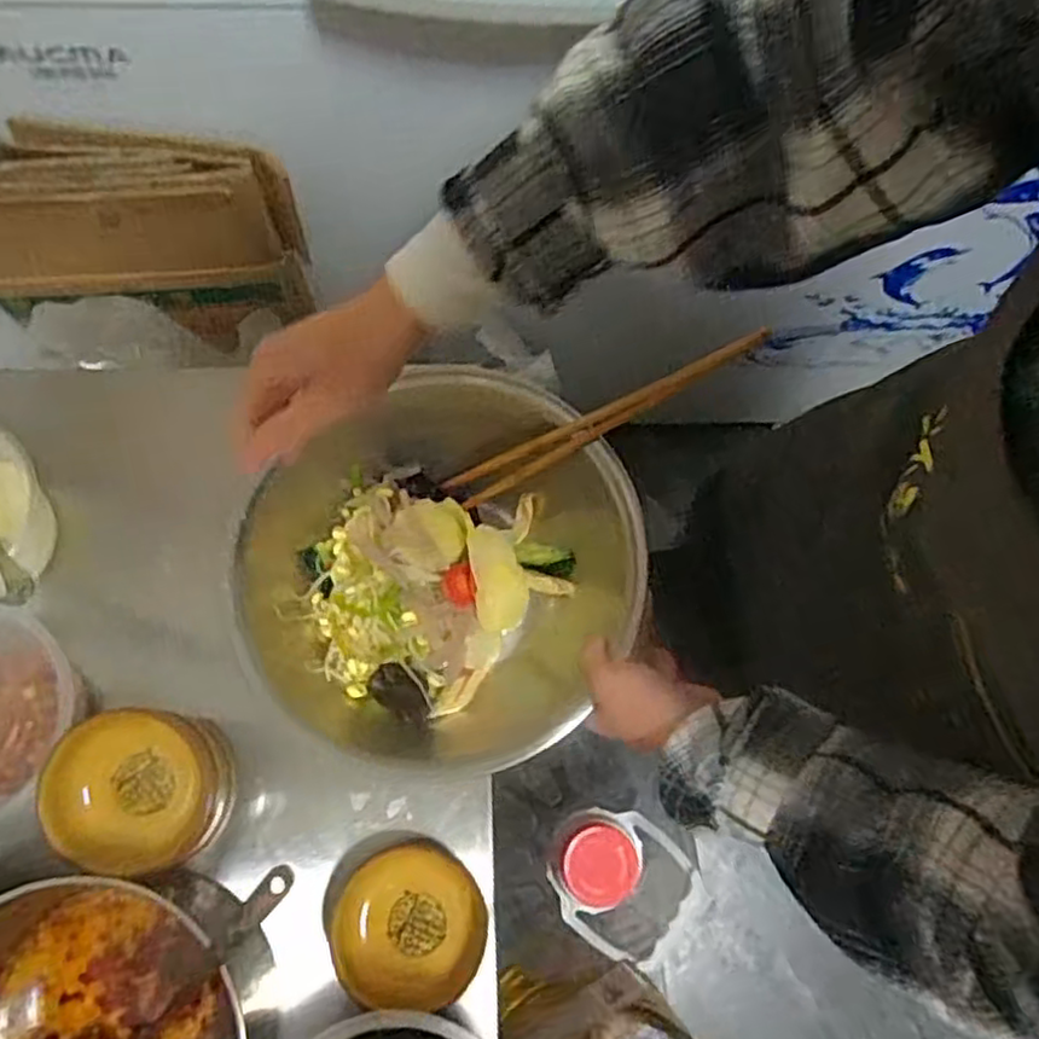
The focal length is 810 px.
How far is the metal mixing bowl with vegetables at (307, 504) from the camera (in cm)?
59.6
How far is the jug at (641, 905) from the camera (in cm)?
74.8
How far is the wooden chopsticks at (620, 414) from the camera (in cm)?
56.4
